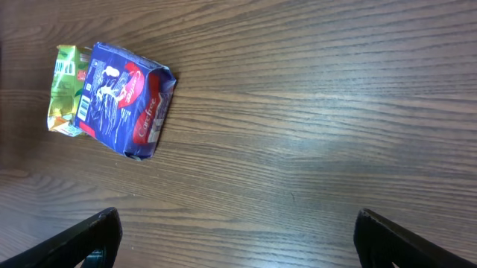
Q1. The gripper should point straight at the purple packet at pixel <130, 83>. How far must it move in each in-plane direction? No need to be exact. Answer in a sentence.
A1. The in-plane displacement between the gripper axis and the purple packet at pixel <130, 83> amounts to 0.13 meters to the left and 0.00 meters up.

